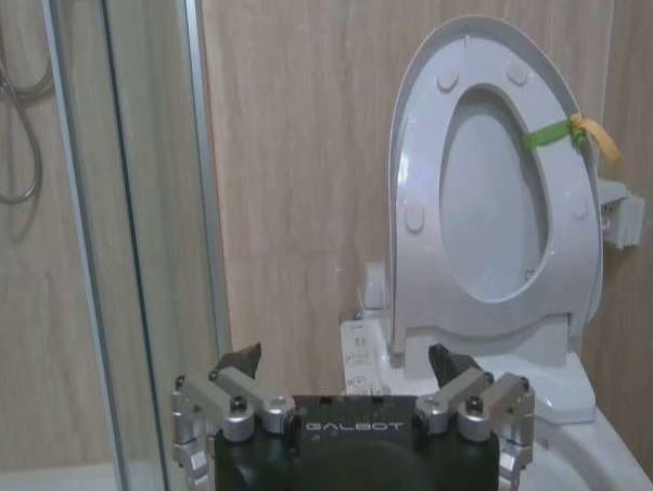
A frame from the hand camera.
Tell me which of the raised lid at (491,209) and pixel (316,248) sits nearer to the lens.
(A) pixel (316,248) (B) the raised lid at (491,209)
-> B
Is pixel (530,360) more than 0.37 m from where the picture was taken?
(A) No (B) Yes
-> B
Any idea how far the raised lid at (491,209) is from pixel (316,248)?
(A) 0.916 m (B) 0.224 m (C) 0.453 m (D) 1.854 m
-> C
